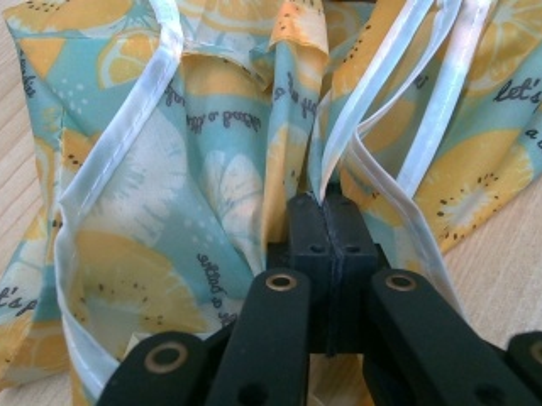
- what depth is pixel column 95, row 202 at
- 0.094 meters from the camera.
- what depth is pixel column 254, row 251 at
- 0.091 meters from the camera.
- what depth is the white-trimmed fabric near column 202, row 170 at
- 0.097 meters from the camera.
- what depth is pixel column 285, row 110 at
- 0.095 meters from the camera.
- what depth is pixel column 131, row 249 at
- 0.092 meters from the camera.
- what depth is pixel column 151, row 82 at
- 0.100 meters from the camera.
